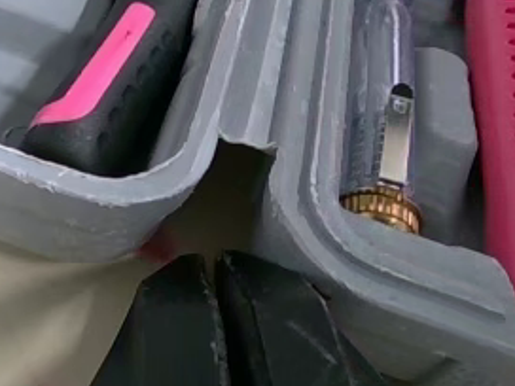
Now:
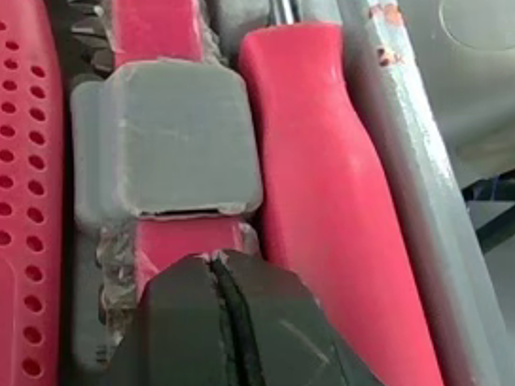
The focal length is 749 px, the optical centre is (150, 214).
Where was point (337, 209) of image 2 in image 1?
out of view
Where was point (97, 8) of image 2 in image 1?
out of view
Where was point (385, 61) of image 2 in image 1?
out of view
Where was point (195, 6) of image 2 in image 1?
out of view
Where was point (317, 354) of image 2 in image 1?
on the gripper
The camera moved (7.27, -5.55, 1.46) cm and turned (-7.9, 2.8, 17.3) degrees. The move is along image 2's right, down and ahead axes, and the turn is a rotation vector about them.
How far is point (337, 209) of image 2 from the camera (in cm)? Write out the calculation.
In image 1: out of view, so can't triangulate
Depth by eye ≈ 11.2 cm
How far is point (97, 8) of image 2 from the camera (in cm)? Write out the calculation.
In image 1: out of view, so can't triangulate
Depth by eye ≈ 13.5 cm
